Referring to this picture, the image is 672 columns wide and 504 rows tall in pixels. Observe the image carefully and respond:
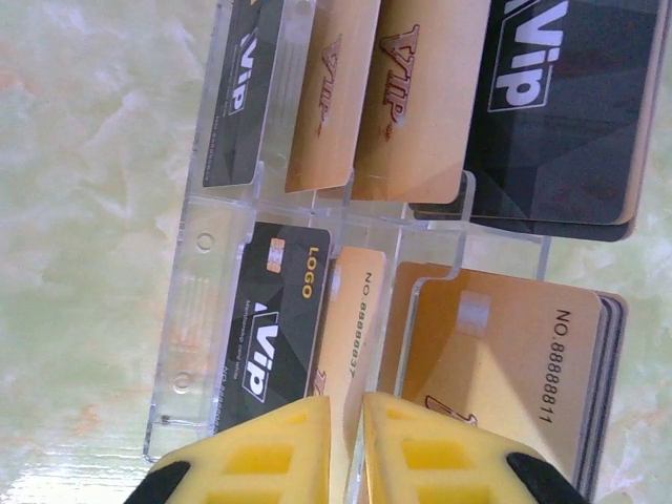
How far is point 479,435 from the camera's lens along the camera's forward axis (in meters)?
0.070

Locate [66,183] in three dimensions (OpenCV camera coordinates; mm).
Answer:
(-112, -29, 166)

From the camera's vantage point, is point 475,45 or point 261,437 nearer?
point 261,437

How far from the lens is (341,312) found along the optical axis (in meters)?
0.110

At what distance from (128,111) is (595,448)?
0.632 ft

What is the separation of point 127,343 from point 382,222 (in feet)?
0.410

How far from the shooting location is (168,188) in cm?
17.4

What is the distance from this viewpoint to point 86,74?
0.166m

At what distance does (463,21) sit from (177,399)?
0.584 ft

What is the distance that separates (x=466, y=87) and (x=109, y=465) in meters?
0.201

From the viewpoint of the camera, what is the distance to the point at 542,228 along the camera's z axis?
9.8 centimetres

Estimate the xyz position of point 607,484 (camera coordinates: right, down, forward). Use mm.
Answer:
(148, 128, 223)

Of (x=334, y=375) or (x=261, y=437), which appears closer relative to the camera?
(x=261, y=437)

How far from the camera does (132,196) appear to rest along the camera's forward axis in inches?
6.75

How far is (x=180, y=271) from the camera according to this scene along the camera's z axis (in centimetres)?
17.6

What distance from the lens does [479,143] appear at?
0.361 feet
